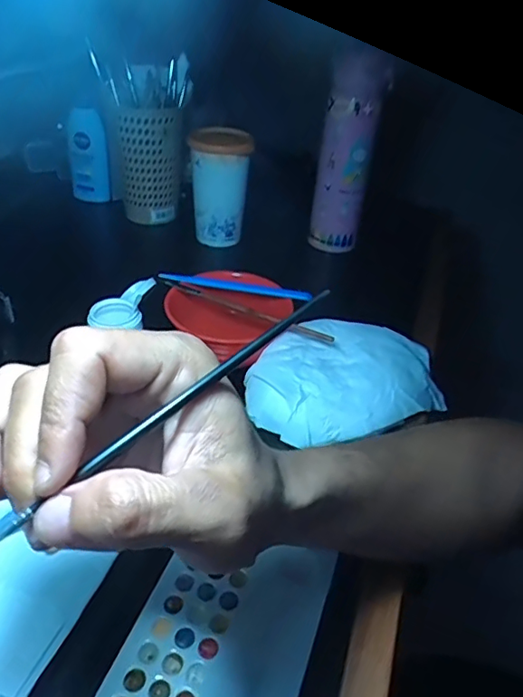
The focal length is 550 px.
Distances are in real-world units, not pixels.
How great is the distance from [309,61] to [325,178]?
131mm

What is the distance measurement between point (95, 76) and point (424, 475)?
1.987 feet

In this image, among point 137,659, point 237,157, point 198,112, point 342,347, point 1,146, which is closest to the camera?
point 137,659

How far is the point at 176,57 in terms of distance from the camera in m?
0.67

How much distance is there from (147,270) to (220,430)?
68.2 cm

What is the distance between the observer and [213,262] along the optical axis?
0.79 meters

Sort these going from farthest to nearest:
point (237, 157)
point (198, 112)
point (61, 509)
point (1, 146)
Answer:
point (1, 146) → point (198, 112) → point (237, 157) → point (61, 509)

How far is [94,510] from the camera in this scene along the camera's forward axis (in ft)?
0.53

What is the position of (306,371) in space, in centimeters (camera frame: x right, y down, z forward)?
(3.6, 1.8, 43.4)

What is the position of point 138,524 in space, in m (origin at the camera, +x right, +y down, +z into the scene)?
(-0.036, 0.051, 0.159)

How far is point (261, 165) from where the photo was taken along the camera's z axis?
32.35 inches

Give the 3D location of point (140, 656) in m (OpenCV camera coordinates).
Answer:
(-0.062, 0.159, 0.283)

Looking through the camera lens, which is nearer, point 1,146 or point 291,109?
point 291,109

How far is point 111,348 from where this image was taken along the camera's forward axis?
0.587 feet

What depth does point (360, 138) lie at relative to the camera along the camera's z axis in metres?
0.61

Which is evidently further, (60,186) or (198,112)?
(60,186)

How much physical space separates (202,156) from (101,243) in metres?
0.29

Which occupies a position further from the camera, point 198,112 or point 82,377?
point 198,112

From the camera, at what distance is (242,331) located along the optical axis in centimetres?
49.9

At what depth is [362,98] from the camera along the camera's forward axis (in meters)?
0.59

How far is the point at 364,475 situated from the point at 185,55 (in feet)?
1.98

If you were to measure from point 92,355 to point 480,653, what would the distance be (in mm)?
447

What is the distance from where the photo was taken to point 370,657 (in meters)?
0.30
